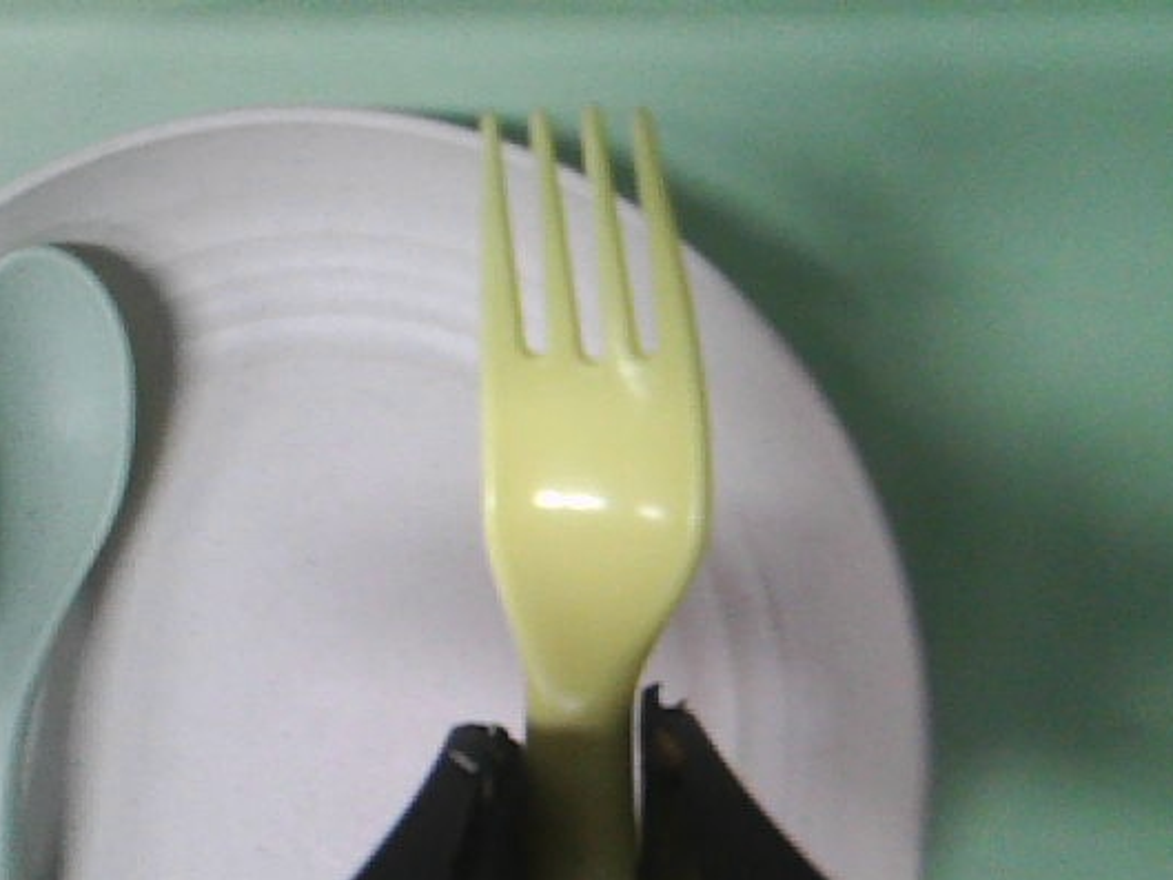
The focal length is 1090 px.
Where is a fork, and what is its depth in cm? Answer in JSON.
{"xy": [595, 433], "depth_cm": 11.5}
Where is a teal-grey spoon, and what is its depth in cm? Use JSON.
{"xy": [47, 349], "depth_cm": 22.1}
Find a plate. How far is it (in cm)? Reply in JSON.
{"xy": [284, 630], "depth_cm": 21.6}
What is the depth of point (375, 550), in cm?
21.4
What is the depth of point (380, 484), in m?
0.213
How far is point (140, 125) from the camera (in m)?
0.220
